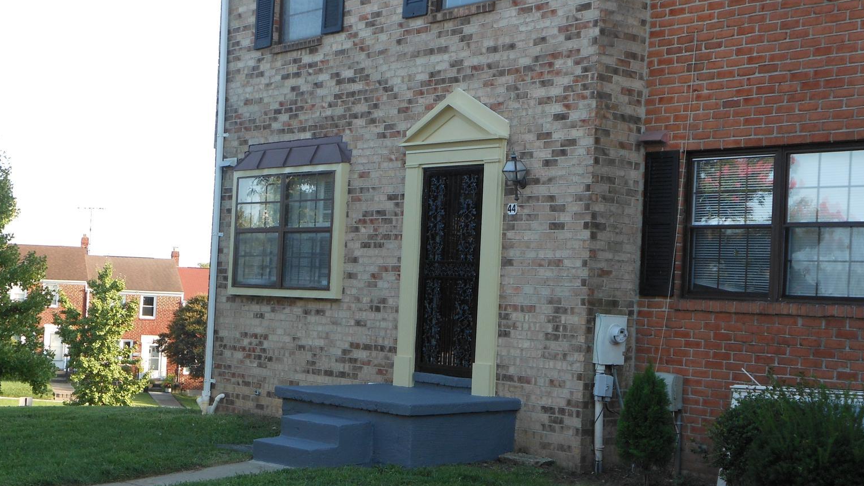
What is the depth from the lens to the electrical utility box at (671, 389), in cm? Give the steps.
Edges: (665, 372), (680, 410)
Physical size across the line of sight: about 35.4 cm
Size in pixels = sqrt((680 - 665)^2 + (410 - 372)^2) = 41 px
Focal length: about 1450 px
Depth = focal length * physical size / size in pixels = 1450 * 35.4 / 41 = 1252.0 cm
